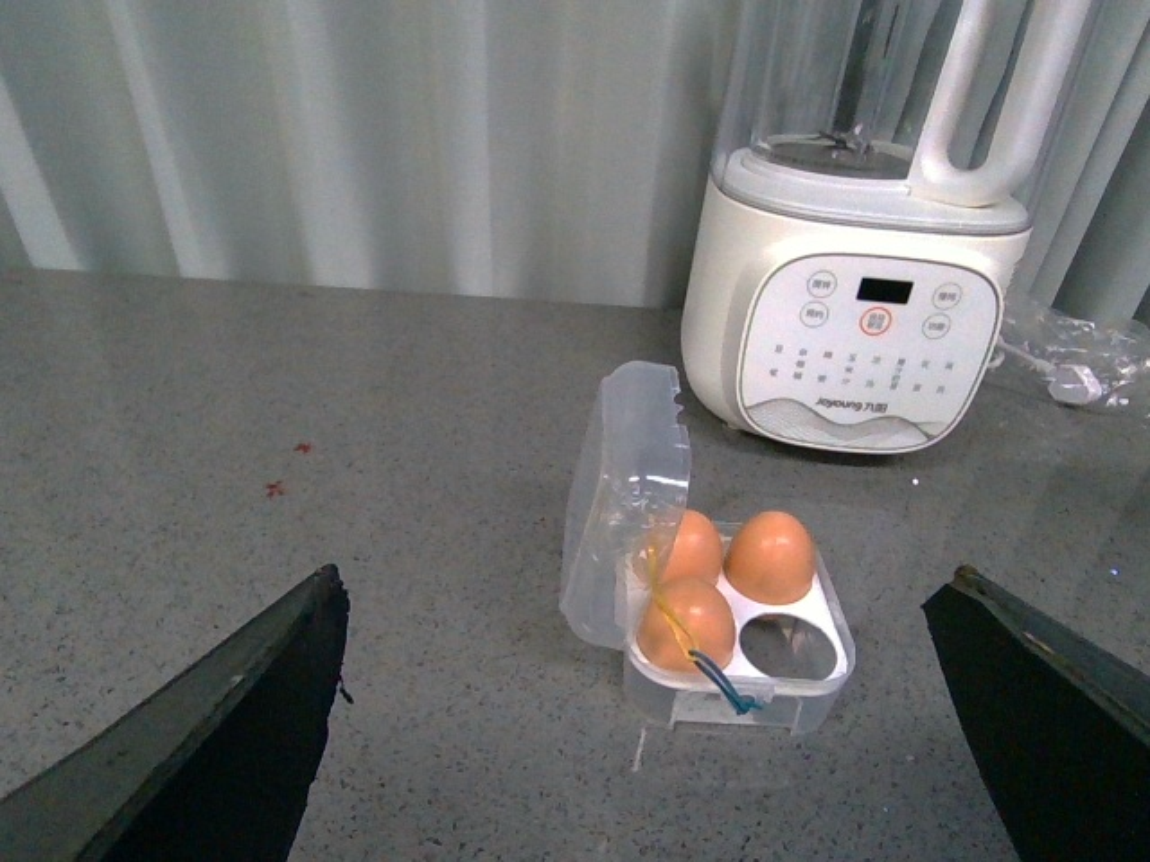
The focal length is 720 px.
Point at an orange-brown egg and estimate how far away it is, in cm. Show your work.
Position in the image: (773, 548)
Edge pixels: (769, 512), (769, 604)
Size in the image = 604 - 512 = 92 px
Actual size ≈ 4.3 cm
Distance = focal length × actual size / size in the image = 720 × 4.3 / 92 = 33.7 cm
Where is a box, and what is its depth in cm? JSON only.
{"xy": [793, 663], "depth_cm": 31.1}
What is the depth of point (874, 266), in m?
0.41
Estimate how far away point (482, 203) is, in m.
0.68
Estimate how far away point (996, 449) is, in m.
0.53
